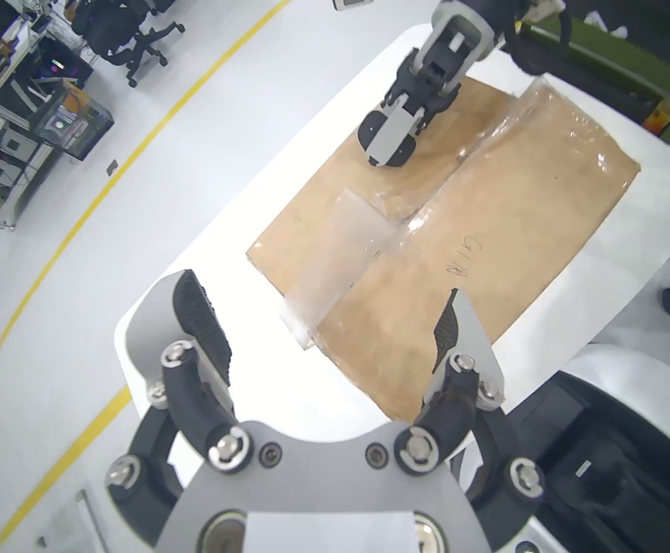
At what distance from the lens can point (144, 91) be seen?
1950 mm

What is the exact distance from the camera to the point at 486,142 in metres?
0.216

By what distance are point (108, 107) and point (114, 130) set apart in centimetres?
42.5

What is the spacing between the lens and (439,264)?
0.701 ft

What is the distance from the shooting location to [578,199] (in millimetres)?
190

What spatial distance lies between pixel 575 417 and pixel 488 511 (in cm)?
80.6

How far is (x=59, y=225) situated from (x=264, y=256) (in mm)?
2739

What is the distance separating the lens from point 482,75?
412 mm

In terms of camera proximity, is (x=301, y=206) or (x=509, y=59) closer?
(x=301, y=206)

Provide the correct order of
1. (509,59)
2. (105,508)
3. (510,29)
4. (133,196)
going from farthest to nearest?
(133,196) > (105,508) > (509,59) > (510,29)

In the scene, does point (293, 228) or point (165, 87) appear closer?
point (293, 228)

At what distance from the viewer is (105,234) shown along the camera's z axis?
168.1 cm

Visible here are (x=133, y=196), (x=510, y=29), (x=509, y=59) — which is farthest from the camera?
(x=133, y=196)

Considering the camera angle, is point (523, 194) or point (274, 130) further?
point (274, 130)

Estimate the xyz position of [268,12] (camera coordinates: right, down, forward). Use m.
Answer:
(-0.420, -1.933, 1.674)

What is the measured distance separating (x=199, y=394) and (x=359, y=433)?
0.363 m

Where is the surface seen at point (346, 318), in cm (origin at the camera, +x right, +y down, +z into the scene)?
(1.8, 3.5, 22.6)

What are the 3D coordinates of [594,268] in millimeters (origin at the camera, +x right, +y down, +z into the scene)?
(354, -14, 305)

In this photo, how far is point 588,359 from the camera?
19.42 inches

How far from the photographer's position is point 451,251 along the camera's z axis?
0.699 feet

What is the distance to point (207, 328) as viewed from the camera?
0.328 ft

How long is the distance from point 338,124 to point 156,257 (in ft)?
4.718

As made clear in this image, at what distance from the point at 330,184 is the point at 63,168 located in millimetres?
3207
